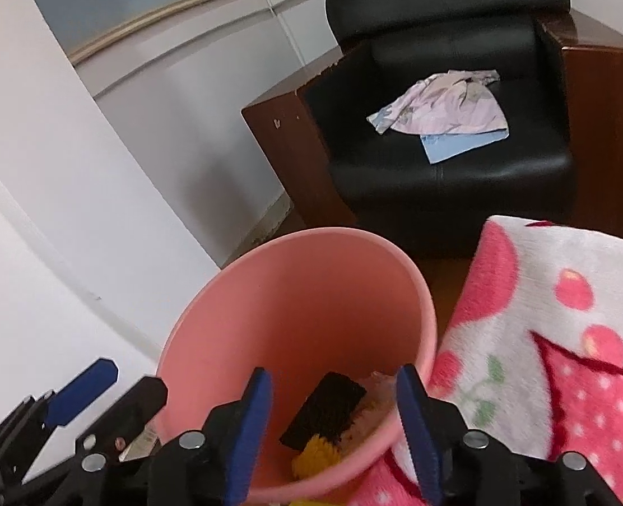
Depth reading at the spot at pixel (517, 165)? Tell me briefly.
Approximately 21.5 inches.

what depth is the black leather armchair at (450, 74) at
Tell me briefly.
Roughly 30.4 inches from the viewpoint.

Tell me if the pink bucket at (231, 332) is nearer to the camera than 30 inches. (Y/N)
Y

